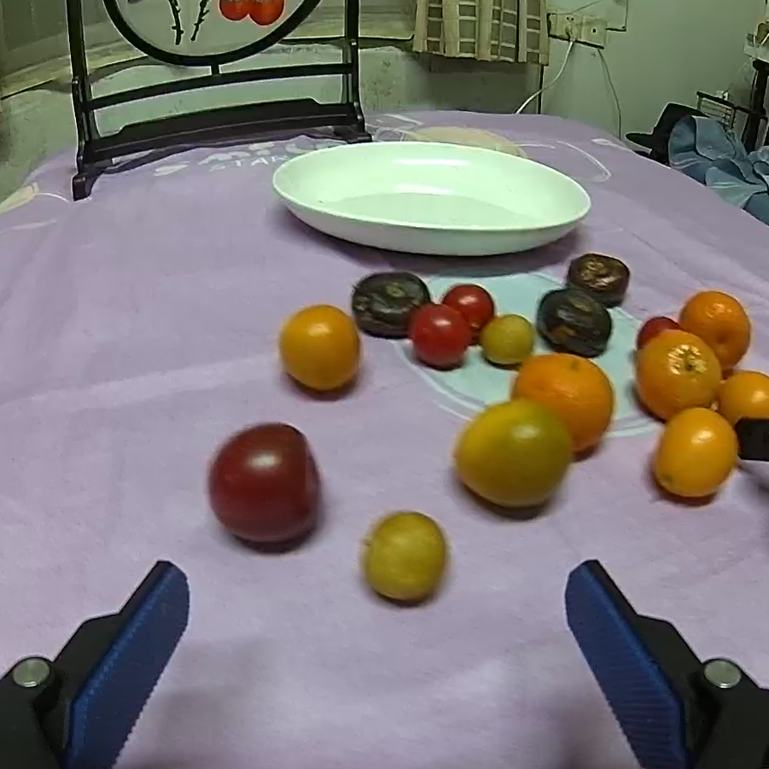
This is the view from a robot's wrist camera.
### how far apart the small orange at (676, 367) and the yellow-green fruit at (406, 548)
I'd say 15.0 cm.

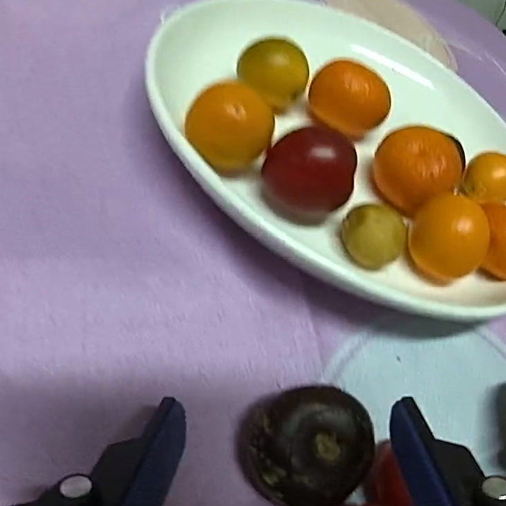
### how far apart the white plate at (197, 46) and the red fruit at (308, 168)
I'd say 11.5 cm.

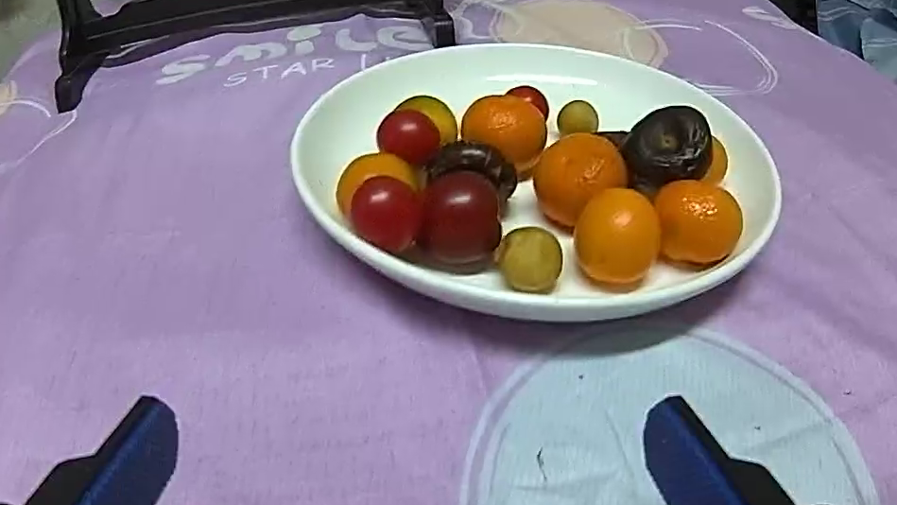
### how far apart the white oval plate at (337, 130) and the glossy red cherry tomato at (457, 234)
I'd say 11.9 cm.

